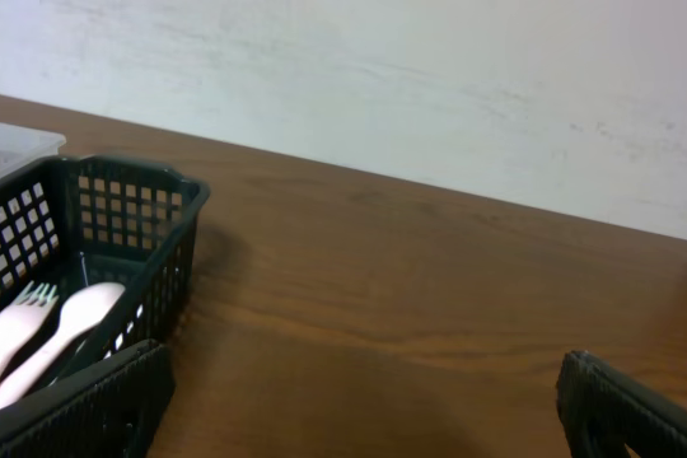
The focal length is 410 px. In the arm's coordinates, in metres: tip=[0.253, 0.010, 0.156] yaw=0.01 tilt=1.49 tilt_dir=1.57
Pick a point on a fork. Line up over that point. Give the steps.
Fork: pixel (15, 325)
Where the gripper would land: below the image
Gap right in the image ≈ -0.202 m
Gap up in the image ≈ 0.127 m
Image right, in the arm's axes = (cos(yaw), sin(yaw)) = (cos(0.01), sin(0.01)) = (1.000, 0.010)
Image up, in the arm's axes = (-sin(yaw), cos(yaw)) = (-0.010, 1.000)
Move = gap right × image right + gap up × image up = -0.202 × (1.000, 0.010) + 0.127 × (-0.010, 1.000) = (-0.203, 0.125) m
New position = tip + move = (0.253, 0.010) + (-0.203, 0.125) = (0.050, 0.135) m
Length of the move = √((-0.203)² + 0.125²) = 0.238 m
Lined up before moving (within 0.02 m)? 0.238 ≥ 0.02, so no
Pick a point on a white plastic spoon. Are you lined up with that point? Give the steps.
White plastic spoon: pixel (89, 304)
Where the gripper would land: below the image
Gap right in the image ≈ -0.173 m
Gap up in the image ≈ 0.157 m
Image right, in the arm's axes = (cos(yaw), sin(yaw)) = (cos(0.01), sin(0.01)) = (1.000, 0.010)
Image up, in the arm's axes = (-sin(yaw), cos(yaw)) = (-0.010, 1.000)
Move = gap right × image right + gap up × image up = -0.173 × (1.000, 0.010) + 0.157 × (-0.010, 1.000) = (-0.175, 0.155) m
New position = tip + move = (0.253, 0.010) + (-0.175, 0.155) = (0.078, 0.165) m
Length of the move = √((-0.175)² + 0.155²) = 0.234 m
Lined up (within 0.02 m)? 0.234 ≥ 0.02, so no
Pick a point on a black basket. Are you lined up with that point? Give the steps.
Black basket: pixel (80, 223)
Where the gripper would land: below the image
Gap right in the image ≈ -0.215 m
Gap up in the image ≈ 0.224 m
Image right, in the arm's axes = (cos(yaw), sin(yaw)) = (cos(0.01), sin(0.01)) = (1.000, 0.010)
Image up, in the arm's axes = (-sin(yaw), cos(yaw)) = (-0.010, 1.000)
Move = gap right × image right + gap up × image up = -0.215 × (1.000, 0.010) + 0.224 × (-0.010, 1.000) = (-0.217, 0.222) m
New position = tip + move = (0.253, 0.010) + (-0.217, 0.222) = (0.036, 0.232) m
Length of the move = √((-0.217)² + 0.222²) = 0.310 m
Lined up (within 0.02 m)? 0.310 ≥ 0.02, so no
